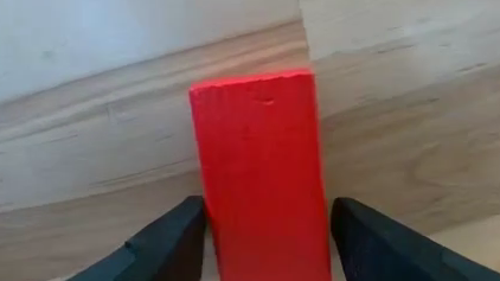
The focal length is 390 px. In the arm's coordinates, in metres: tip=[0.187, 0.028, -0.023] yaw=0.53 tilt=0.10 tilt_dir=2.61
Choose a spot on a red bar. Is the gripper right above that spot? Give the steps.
Red bar: pixel (257, 146)
Where the gripper would land: (278, 216)
Gap right in the picture ≈ -0.006 m
Gap up in the picture ≈ 0.024 m
Picture right, in the arm's axes = (cos(yaw), sin(yaw)) = (cos(0.53), sin(0.53)) = (0.863, 0.506)
Picture up, in the arm's axes = (-sin(yaw), cos(yaw)) = (-0.506, 0.863)
Move = gap right × picture right + gap up × picture up = -0.006 × (0.863, 0.506) + 0.024 × (-0.506, 0.863) = (-0.017, 0.018) m
Goal = tip + move = (0.187, 0.028) + (-0.017, 0.018) = (0.170, 0.046) m
Length of the move = √((-0.017)² + 0.018²) = 0.025 m
Lined up (within 0.02 m)? 0.025 ≥ 0.02, so no
